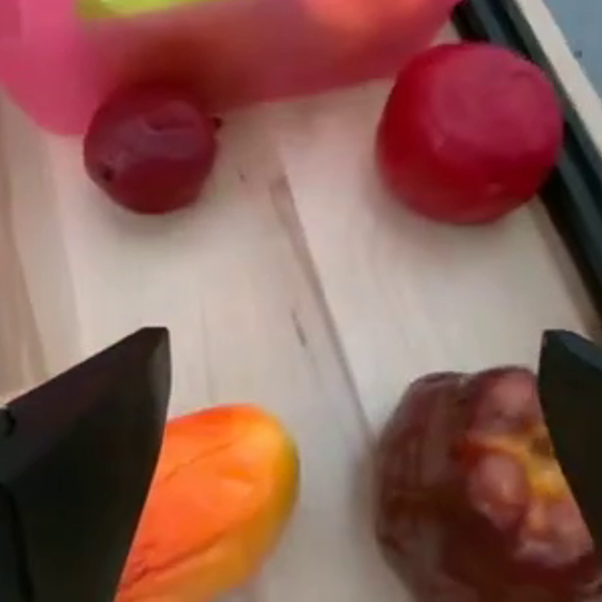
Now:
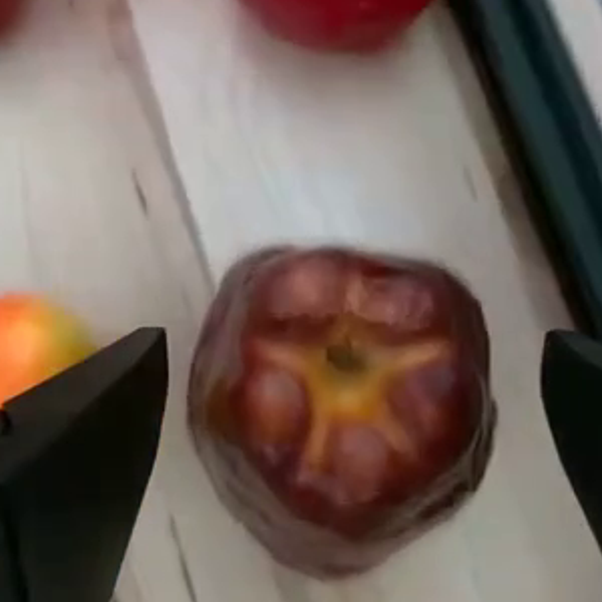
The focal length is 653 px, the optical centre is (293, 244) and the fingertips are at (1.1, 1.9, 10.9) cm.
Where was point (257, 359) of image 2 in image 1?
[480, 448]
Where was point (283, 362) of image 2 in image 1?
[504, 450]
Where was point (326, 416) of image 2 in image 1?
[539, 492]
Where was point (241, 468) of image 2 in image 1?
[453, 547]
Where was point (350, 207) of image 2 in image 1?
[473, 349]
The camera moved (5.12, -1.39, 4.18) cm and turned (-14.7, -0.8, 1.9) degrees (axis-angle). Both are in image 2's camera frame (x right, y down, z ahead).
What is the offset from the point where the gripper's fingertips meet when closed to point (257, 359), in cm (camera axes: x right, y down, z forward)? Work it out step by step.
In image 1: (480, 448)
Lens distortion: small
Without the rotation = (480, 448) rotated by (14.7, 0.8, -1.9) degrees = (485, 269)
Shift in x = 485 - 257 = 228 px
Pixels from centre = 485 - 293 = 192 px
Depth = (focal length × move right - pixels from centre × move ahead) / shift = (653 × 5.12 - 192 × 4.18) / 228 = (3343.36 - 802.56) / 228 = 2540.8 / 228 = 11.1 cm
Right of the camera = (x - centre x) × depth / focal length = (257 - 293) × 11.1 / 653 = -0.6 cm
Down from the camera = (y - centre y) × depth / focal length = (359 - 244) × 11.1 / 653 = 2.0 cm
From the fingertips = (right, down, depth) - fingertips = (-0.6, 2.0, 11.1) - (1.1, 1.9, 10.9) = (-1.7, 0.1, 0.2) cm
Between the fingers? yes
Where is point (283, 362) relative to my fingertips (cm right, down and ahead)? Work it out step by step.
In image 1: (504, 450)
Lens distortion: small
Without the rotation = (504, 450) rotated by (14.7, 0.8, -1.9) degrees = (508, 270)
Shift in x = 508 - 283 = 225 px
Pixels from centre = 508 - 293 = 215 px
Depth = (focal length × move right - pixels from centre × move ahead) / shift = (653 × 5.12 - 215 × 4.18) / 225 = (3343.36 - 898.7) / 225 = 2444.66 / 225 = 10.9 cm
Right of the camera = (x - centre x) × depth / focal length = (283 - 293) × 10.9 / 653 = -0.2 cm
Down from the camera = (y - centre y) × depth / focal length = (362 - 244) × 10.9 / 653 = 2.0 cm
From the fingertips = (right, down, depth) - fingertips = (-0.2, 2.0, 10.9) - (1.1, 1.9, 10.9) = (-1.3, 0.1, 0.0) cm
Between the fingers? yes
